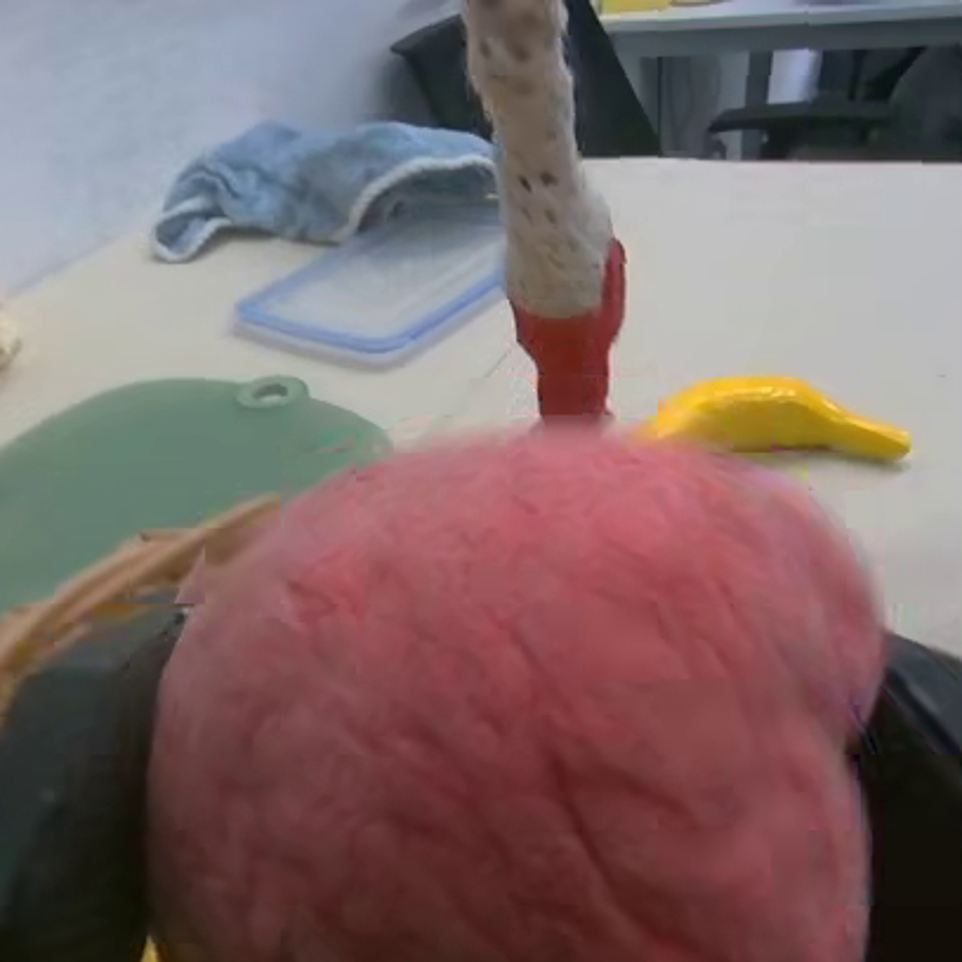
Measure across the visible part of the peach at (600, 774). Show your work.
Physical size ~ 5.4 cm
Opposite edges: (149, 774), (854, 774)
Apparent size = 854 - 149 = 705 px
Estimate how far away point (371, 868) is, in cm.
6.3
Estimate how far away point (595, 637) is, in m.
0.062
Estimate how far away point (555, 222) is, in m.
0.157
